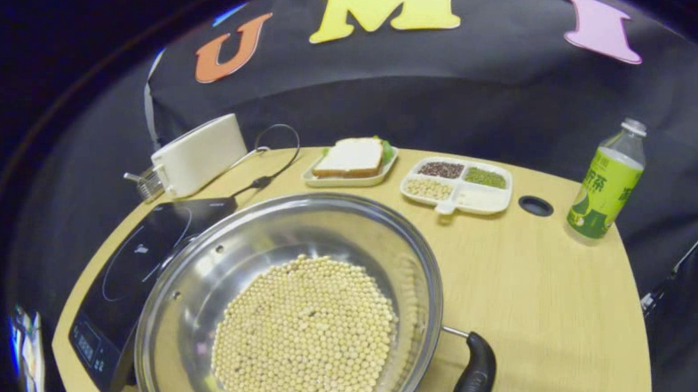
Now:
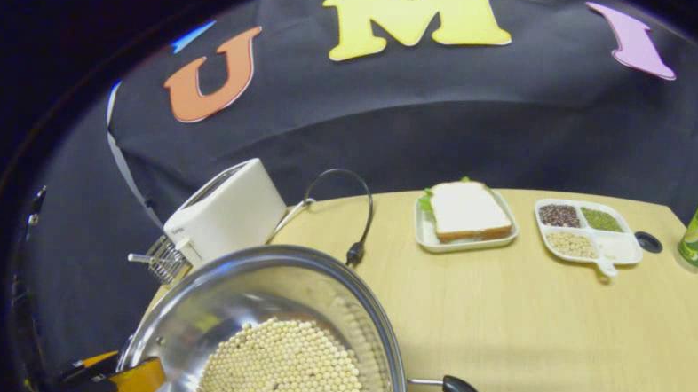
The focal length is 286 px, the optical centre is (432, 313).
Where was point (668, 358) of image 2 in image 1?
[471, 303]
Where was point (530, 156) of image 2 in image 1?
[461, 127]
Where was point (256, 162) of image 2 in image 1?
[230, 116]
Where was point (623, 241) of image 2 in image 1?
[496, 196]
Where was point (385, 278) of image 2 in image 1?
hidden
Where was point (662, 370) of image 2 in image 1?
[454, 311]
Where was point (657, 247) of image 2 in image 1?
[546, 212]
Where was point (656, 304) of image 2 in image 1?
[495, 251]
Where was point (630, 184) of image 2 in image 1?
[573, 166]
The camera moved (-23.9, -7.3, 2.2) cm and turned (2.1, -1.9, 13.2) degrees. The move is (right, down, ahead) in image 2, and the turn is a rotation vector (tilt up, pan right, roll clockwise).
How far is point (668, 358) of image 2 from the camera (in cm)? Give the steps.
Same point in image 1: (471, 303)
Lens distortion: too large to triangulate
Estimated depth ≈ 25.5 cm
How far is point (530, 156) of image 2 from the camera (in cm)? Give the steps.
Same point in image 1: (461, 127)
Lens distortion: too large to triangulate
Estimated depth ≈ 51.1 cm
